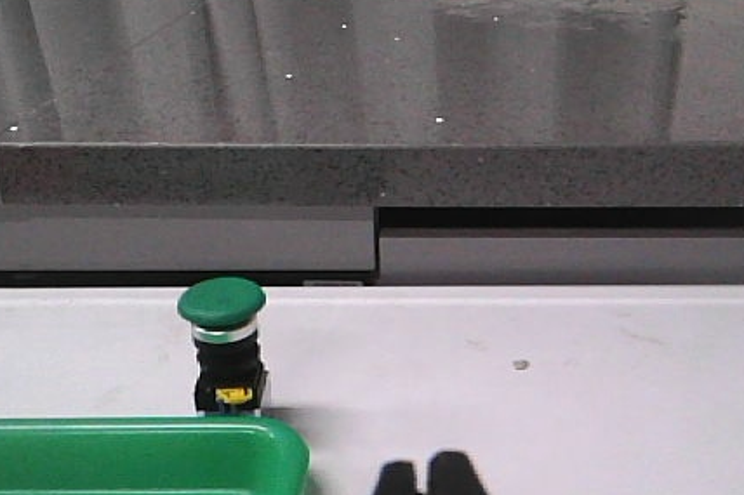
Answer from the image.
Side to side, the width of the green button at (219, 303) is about 4 cm.
